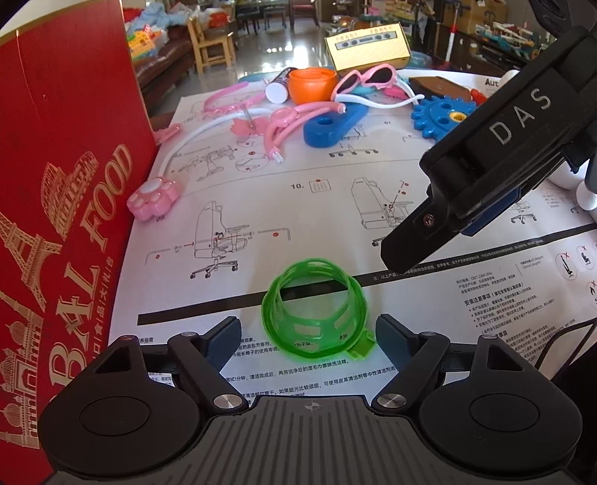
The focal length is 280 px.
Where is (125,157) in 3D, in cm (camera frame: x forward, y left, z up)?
(22.6, 18.8, 9.8)

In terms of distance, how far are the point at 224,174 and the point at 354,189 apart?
0.417 ft

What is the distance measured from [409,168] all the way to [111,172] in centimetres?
28.8

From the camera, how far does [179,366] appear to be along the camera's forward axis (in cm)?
7.3

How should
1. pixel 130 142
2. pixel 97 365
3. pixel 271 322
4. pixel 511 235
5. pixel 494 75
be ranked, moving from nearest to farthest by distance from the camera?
pixel 97 365, pixel 271 322, pixel 511 235, pixel 130 142, pixel 494 75

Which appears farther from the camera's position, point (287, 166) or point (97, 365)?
point (287, 166)

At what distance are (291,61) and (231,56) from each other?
0.569 meters

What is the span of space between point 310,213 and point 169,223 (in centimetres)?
12.7

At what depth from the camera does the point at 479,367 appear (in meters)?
0.067

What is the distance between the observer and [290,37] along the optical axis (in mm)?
3060

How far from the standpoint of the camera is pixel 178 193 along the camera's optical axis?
240 mm

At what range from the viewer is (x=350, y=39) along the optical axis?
0.928 feet

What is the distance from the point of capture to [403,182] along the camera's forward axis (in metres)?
0.244

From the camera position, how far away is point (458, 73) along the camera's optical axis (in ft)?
1.403

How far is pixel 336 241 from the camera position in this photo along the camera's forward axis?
20.5 centimetres

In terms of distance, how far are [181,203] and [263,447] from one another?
24.2 cm

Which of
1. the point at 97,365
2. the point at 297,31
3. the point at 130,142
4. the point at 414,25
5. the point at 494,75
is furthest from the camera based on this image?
the point at 297,31

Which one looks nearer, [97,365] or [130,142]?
[97,365]

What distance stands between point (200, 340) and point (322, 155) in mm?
226

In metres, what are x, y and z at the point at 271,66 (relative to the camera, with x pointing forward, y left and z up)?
(2.098, 0.350, 1.701)

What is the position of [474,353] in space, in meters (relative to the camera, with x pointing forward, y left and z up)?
(0.078, -0.055, -0.033)

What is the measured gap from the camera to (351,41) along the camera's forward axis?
284 millimetres

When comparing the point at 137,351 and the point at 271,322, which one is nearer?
the point at 137,351
